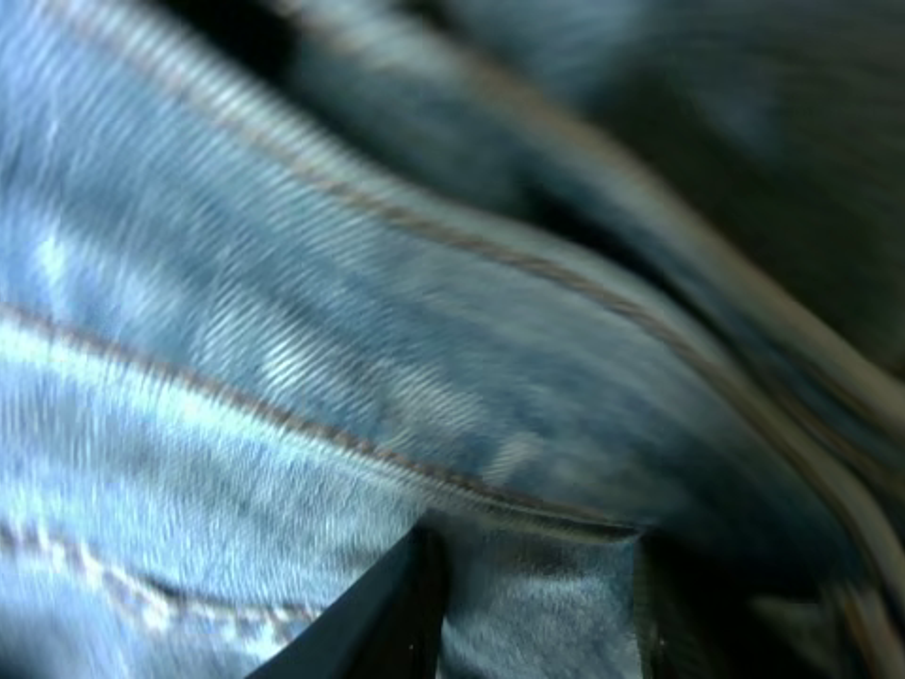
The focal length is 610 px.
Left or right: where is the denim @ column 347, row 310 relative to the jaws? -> left
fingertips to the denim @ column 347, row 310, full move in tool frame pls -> left by 2.6 cm, up by 4.0 cm, forward by 0.6 cm
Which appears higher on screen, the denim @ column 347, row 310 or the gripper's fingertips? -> the denim @ column 347, row 310
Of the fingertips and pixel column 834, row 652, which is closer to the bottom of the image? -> pixel column 834, row 652
